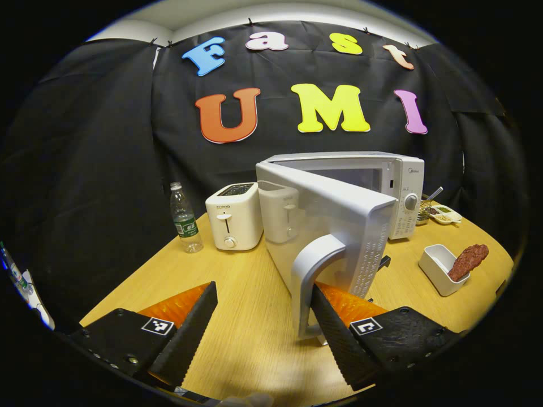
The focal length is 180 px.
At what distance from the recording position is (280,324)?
22.4 cm

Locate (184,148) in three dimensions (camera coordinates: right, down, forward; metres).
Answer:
(-0.388, -0.283, 0.712)

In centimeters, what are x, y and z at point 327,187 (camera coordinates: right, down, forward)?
(4.7, -1.5, 14.5)

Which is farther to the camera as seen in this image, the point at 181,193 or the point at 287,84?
the point at 287,84

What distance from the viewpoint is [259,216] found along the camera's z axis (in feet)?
1.56

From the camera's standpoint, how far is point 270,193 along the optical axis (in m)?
0.30

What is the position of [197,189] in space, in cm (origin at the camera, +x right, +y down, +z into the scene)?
(-33.7, -7.2, 77.1)

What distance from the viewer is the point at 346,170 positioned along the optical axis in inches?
15.23

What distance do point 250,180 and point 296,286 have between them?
66.5 centimetres

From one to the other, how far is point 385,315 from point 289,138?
0.75 metres

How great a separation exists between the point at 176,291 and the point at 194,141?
2.227 feet

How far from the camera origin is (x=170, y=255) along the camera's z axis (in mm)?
434

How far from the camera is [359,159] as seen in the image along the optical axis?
0.35m

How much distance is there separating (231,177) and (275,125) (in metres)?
0.32

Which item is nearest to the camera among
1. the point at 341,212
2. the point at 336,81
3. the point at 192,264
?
the point at 341,212

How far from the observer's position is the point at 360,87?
62.1 cm

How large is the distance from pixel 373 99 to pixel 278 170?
2.634 ft

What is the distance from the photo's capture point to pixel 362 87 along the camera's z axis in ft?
2.03

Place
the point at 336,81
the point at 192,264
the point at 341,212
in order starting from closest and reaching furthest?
the point at 341,212, the point at 192,264, the point at 336,81

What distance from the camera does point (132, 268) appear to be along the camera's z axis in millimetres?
591

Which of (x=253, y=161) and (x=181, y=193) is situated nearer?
(x=181, y=193)

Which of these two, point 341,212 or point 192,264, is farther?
point 192,264

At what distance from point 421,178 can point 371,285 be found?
0.977 ft
